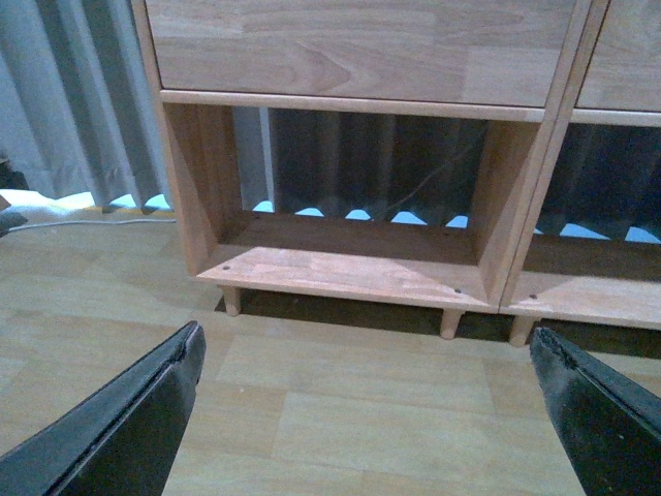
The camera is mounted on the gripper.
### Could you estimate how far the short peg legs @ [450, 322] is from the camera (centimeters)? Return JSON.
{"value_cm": 79.3}

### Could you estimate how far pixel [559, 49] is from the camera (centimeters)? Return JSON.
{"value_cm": 51.2}

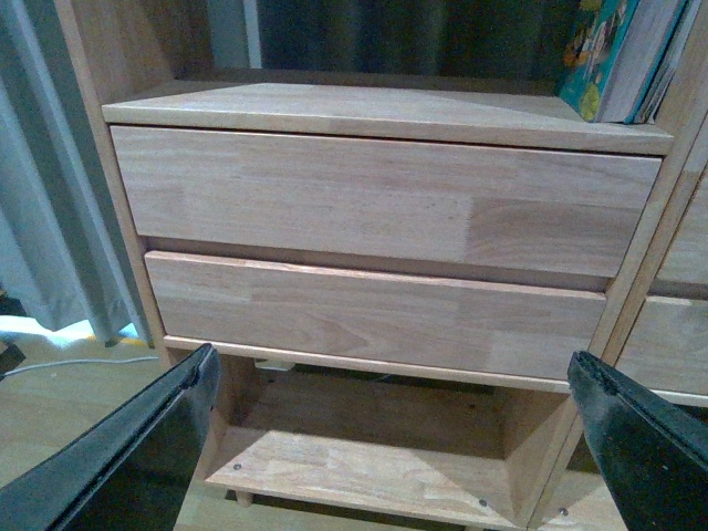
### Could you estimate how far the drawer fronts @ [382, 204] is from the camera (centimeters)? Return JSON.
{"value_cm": 45.5}

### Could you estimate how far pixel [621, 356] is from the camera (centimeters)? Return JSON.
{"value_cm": 51.9}

